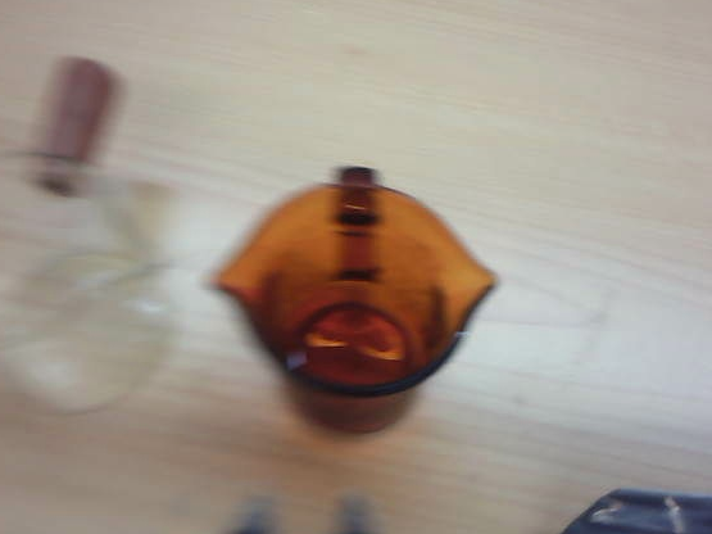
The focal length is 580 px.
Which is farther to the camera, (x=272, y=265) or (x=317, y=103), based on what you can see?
(x=317, y=103)

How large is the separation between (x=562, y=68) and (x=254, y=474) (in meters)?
0.214

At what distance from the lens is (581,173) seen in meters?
0.237

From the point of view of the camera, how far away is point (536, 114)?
0.822 ft

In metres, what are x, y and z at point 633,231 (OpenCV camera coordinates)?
(0.107, -0.014, 0.225)

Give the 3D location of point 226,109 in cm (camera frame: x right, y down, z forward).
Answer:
(-5.4, -6.6, 24.6)

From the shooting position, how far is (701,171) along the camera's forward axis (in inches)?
9.43

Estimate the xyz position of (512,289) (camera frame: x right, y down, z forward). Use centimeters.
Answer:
(5.7, 0.8, 21.2)

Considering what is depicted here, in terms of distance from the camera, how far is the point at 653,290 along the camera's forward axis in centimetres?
21.4

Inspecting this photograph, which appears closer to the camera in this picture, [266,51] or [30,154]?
[30,154]

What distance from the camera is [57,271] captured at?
0.685ft

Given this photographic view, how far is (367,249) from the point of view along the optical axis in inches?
6.39

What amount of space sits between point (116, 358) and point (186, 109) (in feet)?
0.356

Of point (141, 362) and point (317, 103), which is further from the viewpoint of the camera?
point (317, 103)

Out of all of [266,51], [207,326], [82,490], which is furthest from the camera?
[266,51]

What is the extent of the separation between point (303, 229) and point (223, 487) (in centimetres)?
8.5

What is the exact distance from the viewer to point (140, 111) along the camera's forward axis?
0.244 m

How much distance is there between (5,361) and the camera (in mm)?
194

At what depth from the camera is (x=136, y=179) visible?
0.228 m

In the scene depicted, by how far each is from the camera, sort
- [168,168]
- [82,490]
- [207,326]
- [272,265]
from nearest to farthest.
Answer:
1. [272,265]
2. [82,490]
3. [207,326]
4. [168,168]

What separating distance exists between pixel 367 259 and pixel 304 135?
95 mm

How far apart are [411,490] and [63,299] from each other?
0.439 ft

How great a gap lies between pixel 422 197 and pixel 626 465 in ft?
0.385
